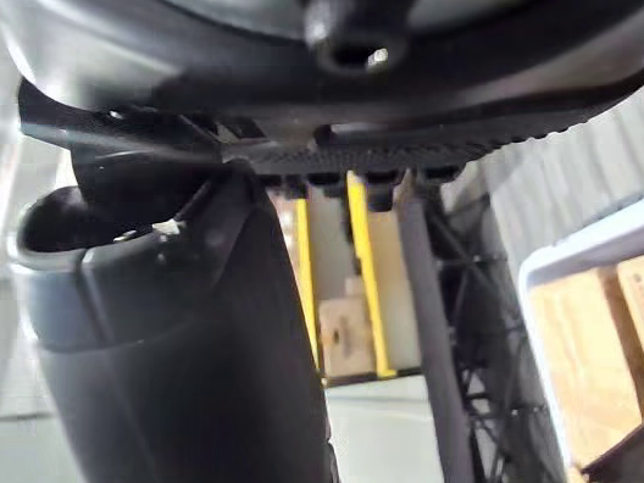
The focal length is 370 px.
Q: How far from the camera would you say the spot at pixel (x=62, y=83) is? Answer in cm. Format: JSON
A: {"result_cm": 5.9}
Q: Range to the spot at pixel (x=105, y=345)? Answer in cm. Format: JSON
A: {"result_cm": 5.2}
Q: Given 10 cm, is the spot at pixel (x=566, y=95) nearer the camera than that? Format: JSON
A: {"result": true}
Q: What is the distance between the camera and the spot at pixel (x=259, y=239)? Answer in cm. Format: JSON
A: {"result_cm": 6.5}
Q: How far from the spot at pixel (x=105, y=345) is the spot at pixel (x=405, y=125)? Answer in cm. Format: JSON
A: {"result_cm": 6.0}
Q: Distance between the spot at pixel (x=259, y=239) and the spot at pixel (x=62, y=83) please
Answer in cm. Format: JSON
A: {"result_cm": 4.1}
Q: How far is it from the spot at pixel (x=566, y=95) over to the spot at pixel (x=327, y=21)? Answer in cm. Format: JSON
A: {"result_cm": 4.7}
